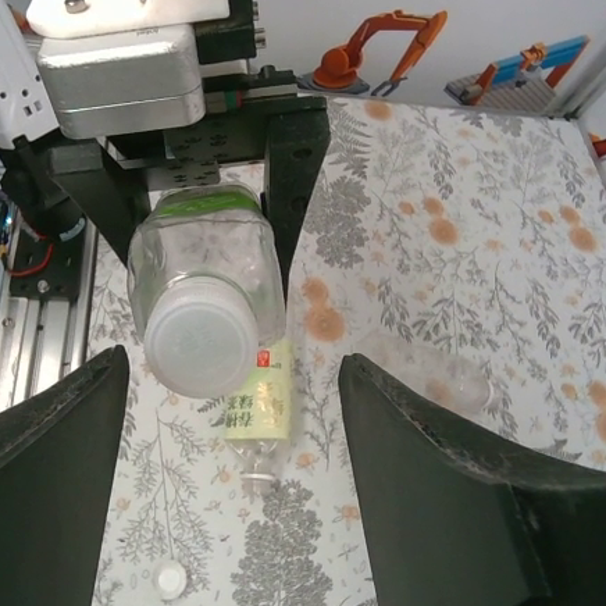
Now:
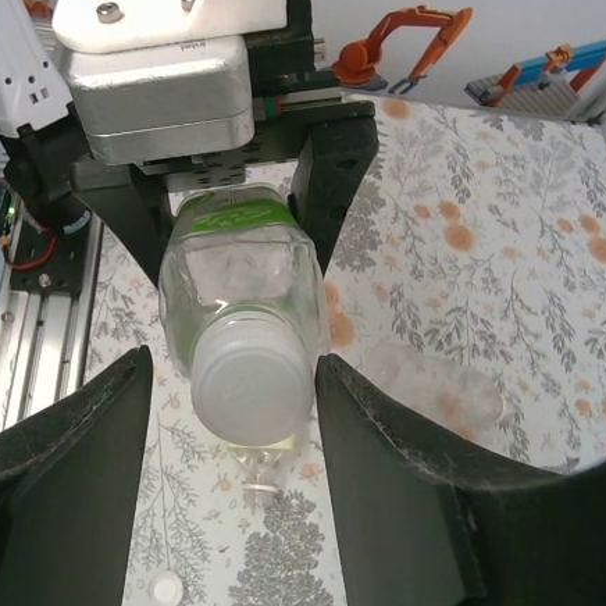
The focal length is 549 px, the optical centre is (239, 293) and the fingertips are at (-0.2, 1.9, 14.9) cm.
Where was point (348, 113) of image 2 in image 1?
[301, 106]
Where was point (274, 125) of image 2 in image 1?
[234, 117]
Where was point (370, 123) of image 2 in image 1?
[322, 115]
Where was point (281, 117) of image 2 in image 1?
[240, 109]
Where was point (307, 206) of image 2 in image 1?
[271, 197]
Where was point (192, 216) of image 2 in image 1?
[164, 205]
